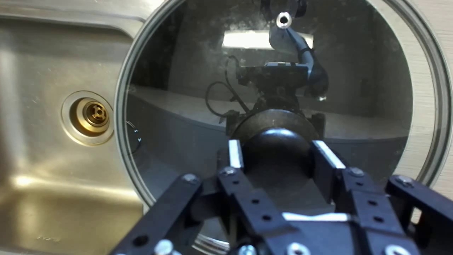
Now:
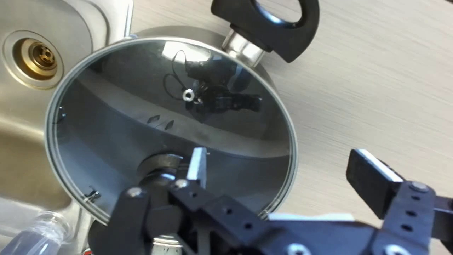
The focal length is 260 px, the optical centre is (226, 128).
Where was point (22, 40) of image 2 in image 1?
[76, 103]
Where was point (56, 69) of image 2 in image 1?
[108, 122]
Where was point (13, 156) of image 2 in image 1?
[79, 216]
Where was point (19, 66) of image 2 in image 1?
[76, 127]
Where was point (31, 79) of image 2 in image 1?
[87, 137]
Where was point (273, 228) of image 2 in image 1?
on the gripper
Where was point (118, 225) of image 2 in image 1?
on the gripper
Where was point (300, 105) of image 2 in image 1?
hidden
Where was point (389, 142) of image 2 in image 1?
out of view
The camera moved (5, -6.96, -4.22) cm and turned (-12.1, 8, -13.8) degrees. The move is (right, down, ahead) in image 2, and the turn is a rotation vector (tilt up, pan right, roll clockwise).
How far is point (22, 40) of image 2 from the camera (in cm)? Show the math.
Same point in image 1: (76, 103)
Lens distortion: small
With the camera's turn undone = (76, 103) rotated by (12.1, -8, 13.8) degrees = (31, -6)
Disparity in y = -6 − 40 = -46 px
Pixels from centre = -6 − 128 = -134 px
Depth = (focal length × move down − pixels from centre × move ahead) ÷ disparity = (260 × (-6.96) − (-134) × (-4.22)) ÷ (-46) = (-1809.6 − 565.48) ÷ (-46) = -2375.08 ÷ (-46) = 51.6 cm
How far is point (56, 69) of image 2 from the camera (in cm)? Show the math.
Same point in image 1: (108, 122)
Lens distortion: small
With the camera's turn undone = (108, 122) rotated by (12.1, -8, 13.8) degrees = (68, 27)
Disparity in y = 27 − 69 = -42 px
Pixels from centre = 27 − 128 = -101 px
Depth = (focal length × move down − pixels from centre × move ahead) ÷ disparity = (260 × (-6.96) − (-101) × (-4.22)) ÷ (-42) = (-1809.6 − 426.22) ÷ (-42) = -2235.82 ÷ (-42) = 53.2 cm
